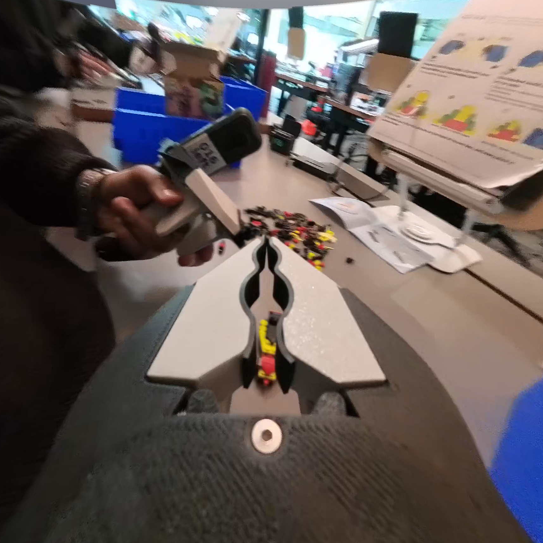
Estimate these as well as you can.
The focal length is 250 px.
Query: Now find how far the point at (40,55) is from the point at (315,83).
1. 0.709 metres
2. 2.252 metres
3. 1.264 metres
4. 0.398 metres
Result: 2.
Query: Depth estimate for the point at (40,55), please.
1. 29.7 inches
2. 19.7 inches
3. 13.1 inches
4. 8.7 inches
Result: 1.
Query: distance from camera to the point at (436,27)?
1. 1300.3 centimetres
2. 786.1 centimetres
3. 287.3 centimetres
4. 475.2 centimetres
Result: 4.
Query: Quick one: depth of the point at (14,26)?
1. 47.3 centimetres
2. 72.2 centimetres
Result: 2.
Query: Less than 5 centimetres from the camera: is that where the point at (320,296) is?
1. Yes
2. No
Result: 2.
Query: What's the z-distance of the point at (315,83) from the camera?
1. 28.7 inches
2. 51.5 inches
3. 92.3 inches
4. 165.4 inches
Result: 3.
